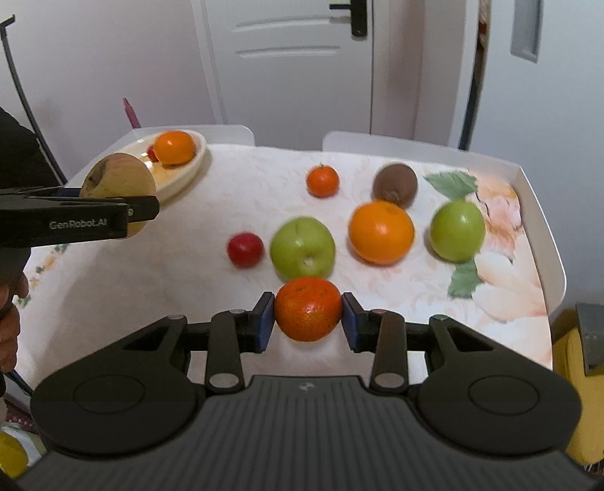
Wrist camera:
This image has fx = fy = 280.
How far apart are the red fruit @ (245,249) and the small tangerine @ (322,180) in real space, point to point, in cm?
Answer:
approximately 11.6 cm
The small tangerine @ (322,180) or the red fruit @ (245,249), farther from camera?
Answer:
the small tangerine
is the kiwi @ (395,185) nearer to camera compared to point (220,415)
Answer:
no
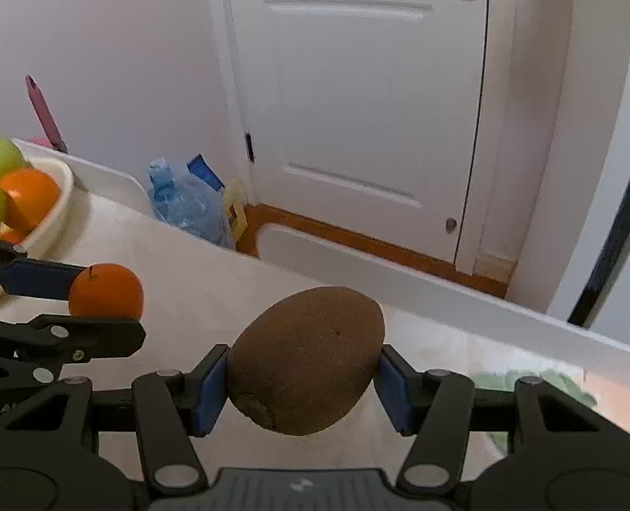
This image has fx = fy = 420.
How far apart are point (30,130) and the kiwi @ (306,358) in real space, point to point, in cm?
Answer:
approximately 98.4 cm
Point (438,167) or the kiwi @ (306,358), farther from camera?
Answer:
point (438,167)
is point (52,14) nearer to camera compared to point (539,419)
Answer:
no
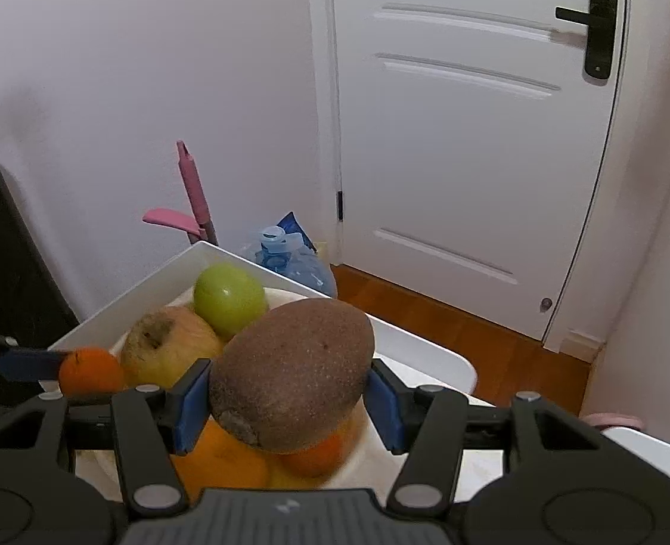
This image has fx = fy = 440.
How far apart are the tangerine @ (91,371) and the brown kiwi @ (289,376) in real space, point to point, in cm?
Answer:
approximately 13.9 cm
The brown kiwi @ (289,376) or the tangerine @ (91,371), farther from camera?
Answer:
the tangerine
is point (295,150) nearer to camera compared to point (317,14)
Answer:
no
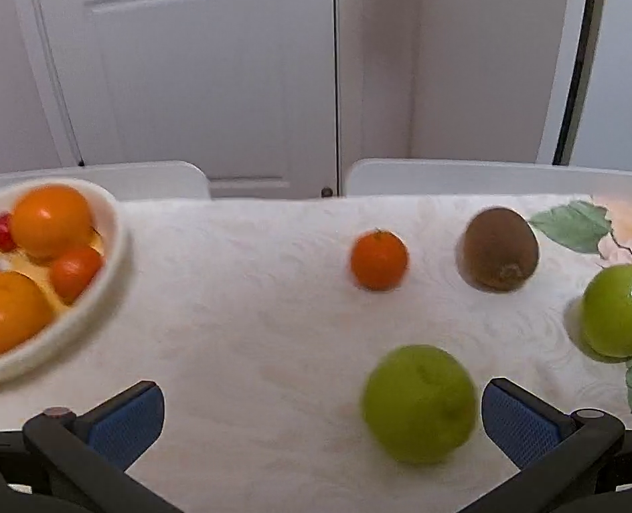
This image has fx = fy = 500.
How far apart are point (628,333) and point (599,196) in real space, point to point, in cm?
Answer:
approximately 15.9 cm
Point (10,291) or the brown kiwi @ (501,250), farther from camera?
Answer:
the brown kiwi @ (501,250)
is point (628,333) nearer to camera compared to point (601,156)
Answer:
yes
